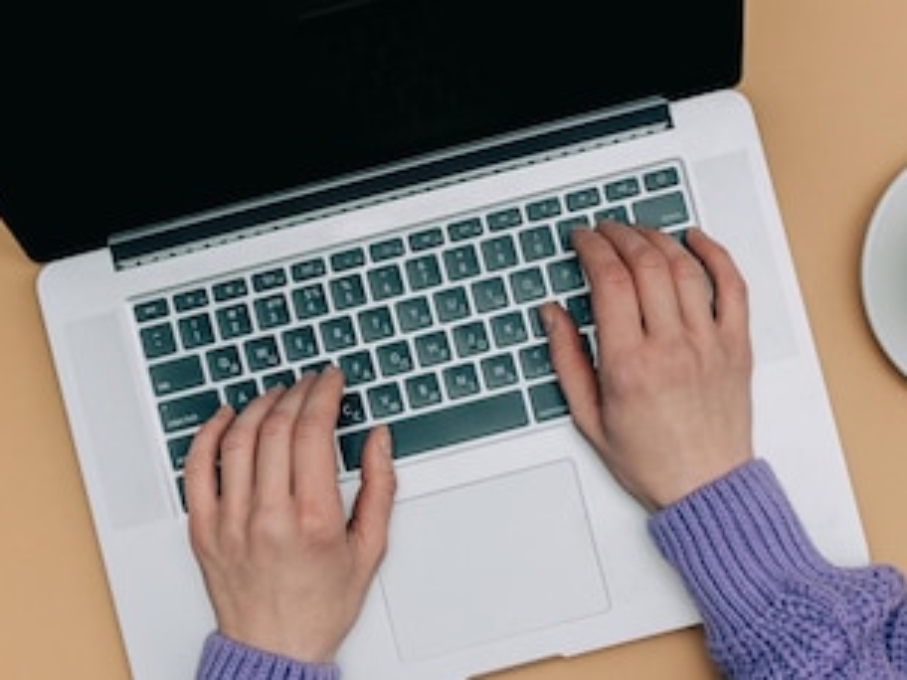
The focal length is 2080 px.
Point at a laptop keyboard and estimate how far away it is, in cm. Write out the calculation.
Position in the image: (398, 320)
Edges: (153, 386), (690, 225)
Size in pixels = sqrt((690 - 153)**2 + (386 - 225)**2) = 561 px
Real size ~ 27.2 cm
Depth = focal length * real size / size in pixels = 2080 * 27.2 / 561 = 100.8 cm
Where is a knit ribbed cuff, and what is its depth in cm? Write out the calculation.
Position in the image: (738, 547)
Edges: (726, 475), (747, 633)
Size in pixels = sqrt((747 - 726)**2 + (633 - 475)**2) = 159 px
Real size ~ 7.6 cm
Depth = focal length * real size / size in pixels = 2080 * 7.6 / 159 = 99.4 cm
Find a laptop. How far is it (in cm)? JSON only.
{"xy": [377, 201], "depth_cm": 101.0}
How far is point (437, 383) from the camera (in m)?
1.005
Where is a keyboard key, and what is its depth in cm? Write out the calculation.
Position in the image: (446, 427)
Edges: (341, 451), (523, 407)
Size in pixels = sqrt((523 - 341)**2 + (451 - 407)**2) = 187 px
Real size ~ 9.1 cm
Depth = focal length * real size / size in pixels = 2080 * 9.1 / 187 = 101.2 cm
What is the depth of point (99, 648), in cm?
103.7
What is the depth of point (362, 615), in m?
1.024
